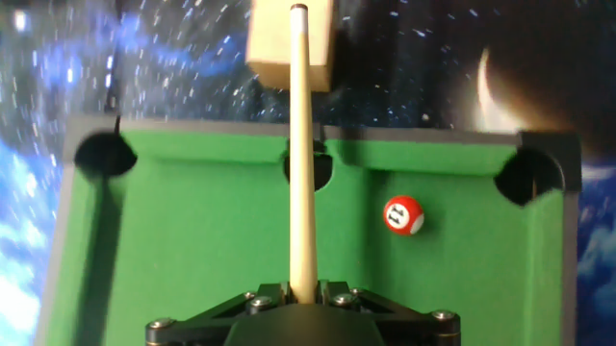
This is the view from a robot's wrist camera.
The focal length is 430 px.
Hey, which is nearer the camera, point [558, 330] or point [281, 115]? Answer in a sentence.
The nearer one is point [558, 330].
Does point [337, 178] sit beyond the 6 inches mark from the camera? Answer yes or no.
Yes
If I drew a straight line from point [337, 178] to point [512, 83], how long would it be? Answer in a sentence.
That's roughly 6.9 inches.
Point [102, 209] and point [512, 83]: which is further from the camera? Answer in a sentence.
Point [512, 83] is the more distant one.
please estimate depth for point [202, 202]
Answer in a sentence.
It's about 12.0 inches away.
